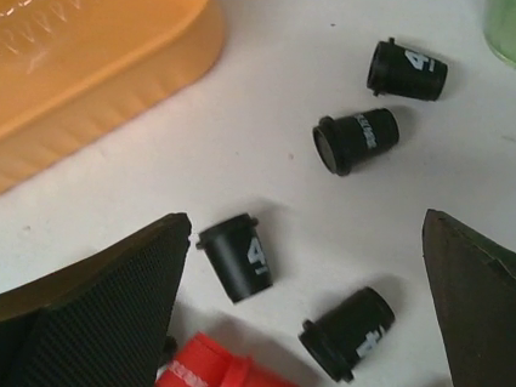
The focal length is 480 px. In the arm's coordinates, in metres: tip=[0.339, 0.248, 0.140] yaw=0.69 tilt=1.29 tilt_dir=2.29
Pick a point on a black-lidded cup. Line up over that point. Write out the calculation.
Black-lidded cup: pixel (231, 244)
Where the gripper would land: (324, 293)
Offset right in the picture ≈ -0.045 m
Offset up in the picture ≈ 0.021 m
Picture right, in the arm's axes = (cos(yaw), sin(yaw)) = (cos(0.69), sin(0.69)) = (0.771, 0.637)
Picture up, in the arm's axes = (-sin(yaw), cos(yaw)) = (-0.637, 0.771)
Move = offset right × picture right + offset up × picture up = -0.045 × (0.771, 0.637) + 0.021 × (-0.637, 0.771) = (-0.048, -0.012) m
New position = tip + move = (0.339, 0.248) + (-0.048, -0.012) = (0.291, 0.236) m
Length of the move = √((-0.048)² + (-0.012)²) = 0.049 m
Already lined up (within 0.02 m)? 0.049 ≥ 0.02, so no
